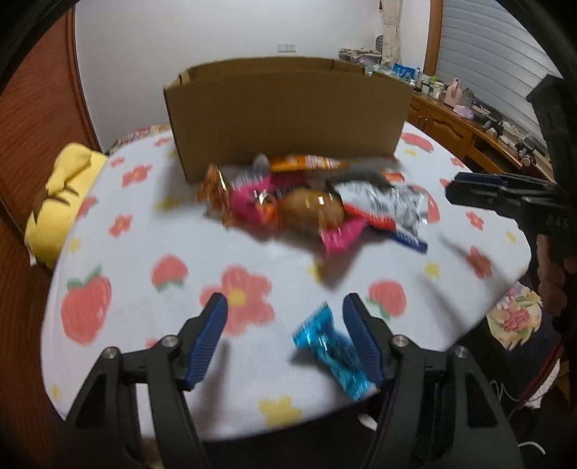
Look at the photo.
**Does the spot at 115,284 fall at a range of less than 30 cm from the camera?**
yep

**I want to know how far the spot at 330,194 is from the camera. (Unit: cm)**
20.1 cm

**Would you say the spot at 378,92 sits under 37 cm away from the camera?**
yep

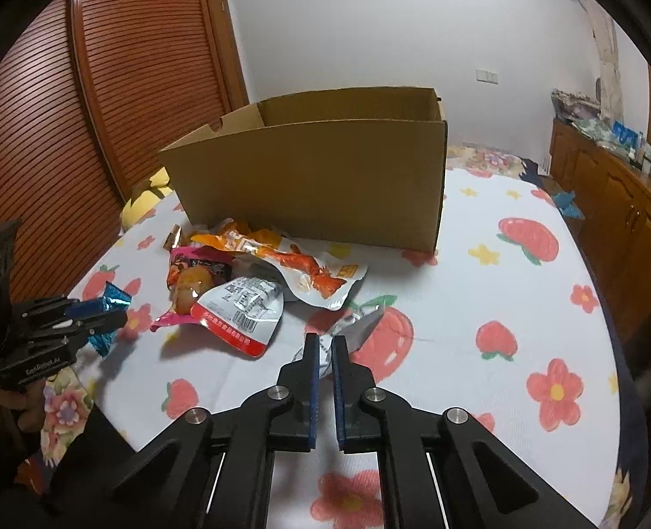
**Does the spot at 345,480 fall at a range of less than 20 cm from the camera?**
yep

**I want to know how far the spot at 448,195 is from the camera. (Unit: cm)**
30.8 cm

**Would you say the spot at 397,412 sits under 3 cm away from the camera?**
nope

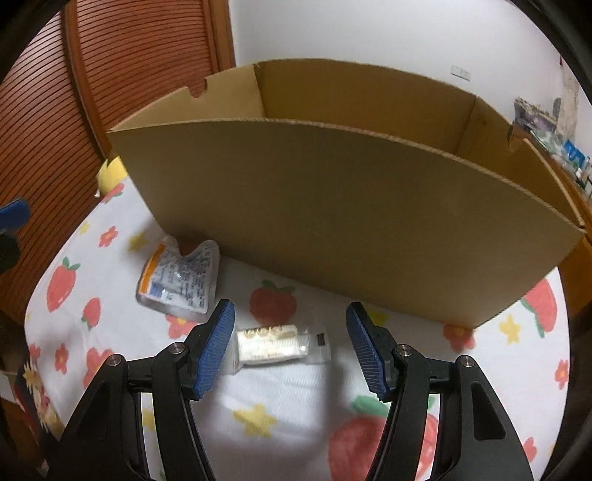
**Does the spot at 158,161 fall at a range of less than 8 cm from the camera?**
nope

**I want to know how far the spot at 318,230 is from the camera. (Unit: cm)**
11.3 cm

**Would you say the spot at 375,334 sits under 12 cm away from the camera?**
yep

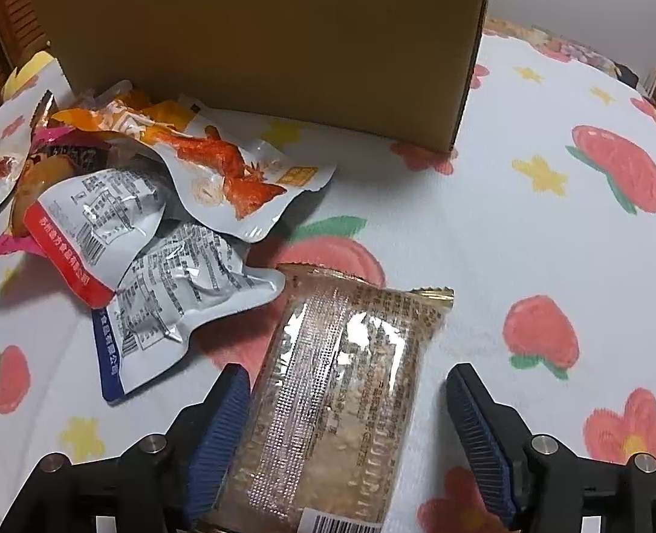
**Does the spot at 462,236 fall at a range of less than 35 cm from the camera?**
yep

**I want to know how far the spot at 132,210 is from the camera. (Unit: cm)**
14.4 cm

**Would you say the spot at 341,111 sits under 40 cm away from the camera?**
yep

